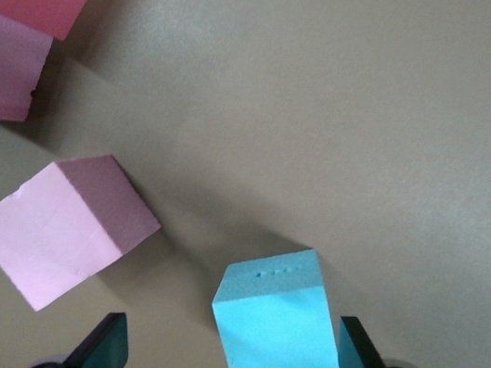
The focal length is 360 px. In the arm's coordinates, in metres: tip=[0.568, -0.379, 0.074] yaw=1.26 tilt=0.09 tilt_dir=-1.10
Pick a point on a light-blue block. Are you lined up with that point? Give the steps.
Light-blue block: pixel (270, 301)
Where the gripper would land: (239, 311)
Offset right in the image ≈ 0.016 m
Offset up in the image ≈ 0.006 m
Image right, in the arm's axes = (cos(yaw), sin(yaw)) = (cos(1.26), sin(1.26)) = (0.306, 0.952)
Image up, in the arm's axes = (-sin(yaw), cos(yaw)) = (-0.952, 0.306)
Move = offset right × image right + offset up × image up = 0.016 × (0.306, 0.952) + 0.006 × (-0.952, 0.306) = (-0.001, 0.017) m
Target = tip + move = (0.568, -0.379) + (-0.001, 0.017) = (0.567, -0.362) m
Length of the move = √((-0.001)² + 0.017²) = 0.017 m
Lined up (within 0.02 m)? 0.017 < 0.02, so yes
